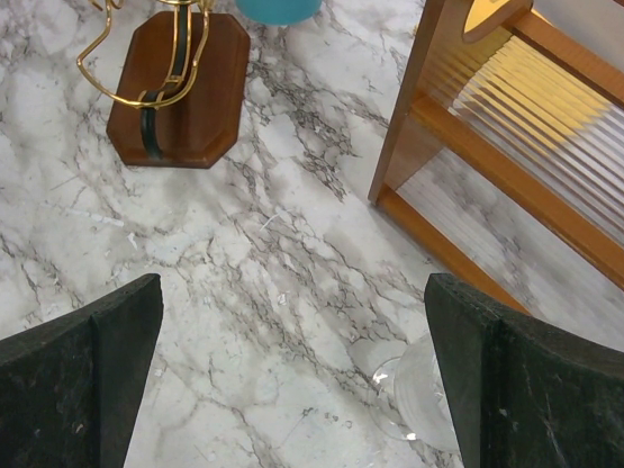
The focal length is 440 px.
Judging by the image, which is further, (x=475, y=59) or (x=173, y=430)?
(x=173, y=430)

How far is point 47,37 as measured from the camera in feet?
1.724

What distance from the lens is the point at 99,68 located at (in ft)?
1.670

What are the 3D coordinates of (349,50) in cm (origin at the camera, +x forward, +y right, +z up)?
(53.0, 4.5, 22.2)

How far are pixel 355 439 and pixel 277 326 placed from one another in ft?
0.375

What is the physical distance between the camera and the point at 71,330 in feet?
0.313

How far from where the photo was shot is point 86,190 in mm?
447

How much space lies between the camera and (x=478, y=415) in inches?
4.16

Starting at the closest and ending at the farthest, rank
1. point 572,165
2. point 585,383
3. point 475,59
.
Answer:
point 585,383 → point 475,59 → point 572,165

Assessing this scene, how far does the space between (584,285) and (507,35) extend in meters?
0.246

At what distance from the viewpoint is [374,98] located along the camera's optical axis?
503 millimetres

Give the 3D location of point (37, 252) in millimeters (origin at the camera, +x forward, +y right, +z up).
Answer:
(421, -262, -18)

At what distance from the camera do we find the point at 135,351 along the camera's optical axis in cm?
12.6

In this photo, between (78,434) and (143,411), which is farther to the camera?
(143,411)

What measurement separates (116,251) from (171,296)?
7.3 cm

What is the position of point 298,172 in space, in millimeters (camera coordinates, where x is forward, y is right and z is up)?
(462, -14, 64)

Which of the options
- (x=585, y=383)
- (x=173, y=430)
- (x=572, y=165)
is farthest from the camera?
(x=572, y=165)

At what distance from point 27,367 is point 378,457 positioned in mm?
340

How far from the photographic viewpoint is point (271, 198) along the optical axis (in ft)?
1.474

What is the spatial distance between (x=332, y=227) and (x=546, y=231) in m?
0.217

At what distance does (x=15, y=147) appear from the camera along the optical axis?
1.526ft

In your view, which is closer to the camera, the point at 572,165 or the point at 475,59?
the point at 475,59

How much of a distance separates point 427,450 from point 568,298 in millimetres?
196
